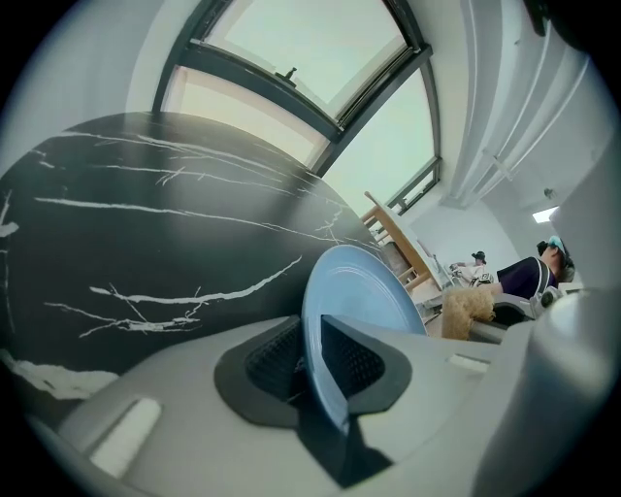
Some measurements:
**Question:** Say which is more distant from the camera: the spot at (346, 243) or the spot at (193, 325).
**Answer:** I think the spot at (346, 243).

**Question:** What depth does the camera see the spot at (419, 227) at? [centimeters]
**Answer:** It's 282.5 centimetres away.

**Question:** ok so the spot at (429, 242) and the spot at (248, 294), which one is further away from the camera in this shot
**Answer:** Farther: the spot at (429, 242)

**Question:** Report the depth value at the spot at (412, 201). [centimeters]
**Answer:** 257.7 centimetres.

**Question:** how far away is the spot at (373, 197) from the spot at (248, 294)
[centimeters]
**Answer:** Close to 102.4 centimetres.

